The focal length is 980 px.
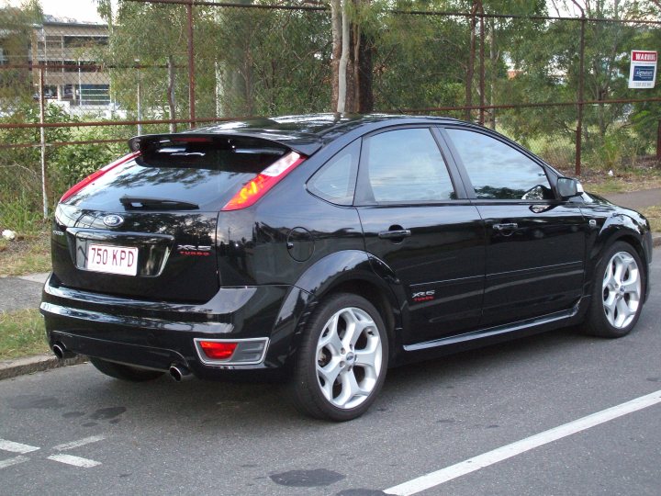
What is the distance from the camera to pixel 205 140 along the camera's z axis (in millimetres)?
5219

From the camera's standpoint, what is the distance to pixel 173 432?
16.6 ft

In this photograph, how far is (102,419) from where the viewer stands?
5316mm

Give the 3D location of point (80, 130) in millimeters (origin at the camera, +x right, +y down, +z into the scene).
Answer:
(-3122, -1461, 12219)

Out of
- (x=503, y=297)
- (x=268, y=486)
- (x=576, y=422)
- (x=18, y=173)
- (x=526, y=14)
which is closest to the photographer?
(x=268, y=486)

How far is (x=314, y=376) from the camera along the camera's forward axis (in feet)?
16.1

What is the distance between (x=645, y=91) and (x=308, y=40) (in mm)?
8359

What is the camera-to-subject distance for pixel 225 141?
517 cm

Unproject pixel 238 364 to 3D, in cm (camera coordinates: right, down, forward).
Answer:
(-44, 56, 471)

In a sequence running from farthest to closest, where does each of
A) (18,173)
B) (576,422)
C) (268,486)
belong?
(18,173) > (576,422) > (268,486)

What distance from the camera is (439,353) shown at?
5.70 m

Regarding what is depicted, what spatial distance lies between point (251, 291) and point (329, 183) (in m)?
0.81

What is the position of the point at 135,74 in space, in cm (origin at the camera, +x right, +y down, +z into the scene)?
(-245, -218, 1232)

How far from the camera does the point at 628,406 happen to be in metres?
5.34

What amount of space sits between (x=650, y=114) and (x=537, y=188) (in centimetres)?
1305

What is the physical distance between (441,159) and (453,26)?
361 inches

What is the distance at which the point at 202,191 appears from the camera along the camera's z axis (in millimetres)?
4902

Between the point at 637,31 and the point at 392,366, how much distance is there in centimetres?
1470

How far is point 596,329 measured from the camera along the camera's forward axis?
22.6 feet

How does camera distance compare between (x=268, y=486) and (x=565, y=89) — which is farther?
(x=565, y=89)

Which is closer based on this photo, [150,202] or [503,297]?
[150,202]

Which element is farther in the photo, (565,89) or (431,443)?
(565,89)

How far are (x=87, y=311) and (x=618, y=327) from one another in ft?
12.5
